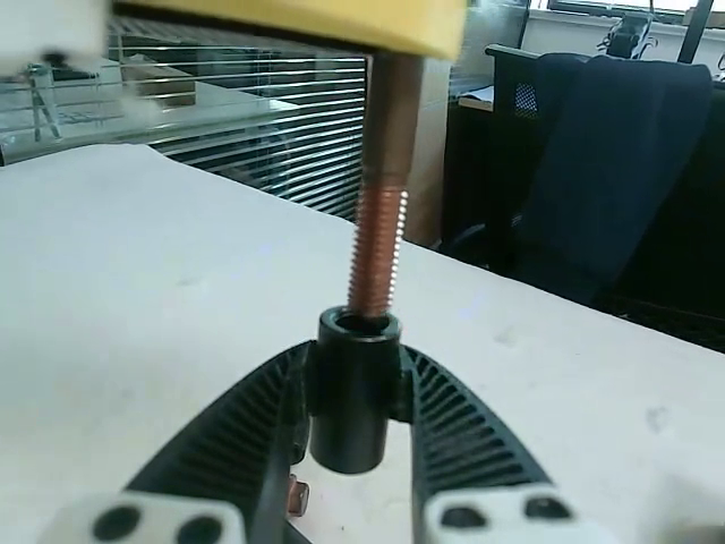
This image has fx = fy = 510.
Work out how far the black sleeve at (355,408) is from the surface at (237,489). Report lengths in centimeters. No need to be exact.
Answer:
Approximately 4 centimeters.
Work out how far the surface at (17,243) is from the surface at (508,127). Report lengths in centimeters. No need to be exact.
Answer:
Approximately 52 centimeters.
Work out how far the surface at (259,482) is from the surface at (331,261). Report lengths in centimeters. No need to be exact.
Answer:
Approximately 40 centimeters.
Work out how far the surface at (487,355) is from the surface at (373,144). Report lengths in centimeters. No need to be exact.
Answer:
Approximately 29 centimeters.
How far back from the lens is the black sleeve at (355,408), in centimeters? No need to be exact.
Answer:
Approximately 12 centimeters.
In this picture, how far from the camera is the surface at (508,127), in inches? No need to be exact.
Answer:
Approximately 24 inches.
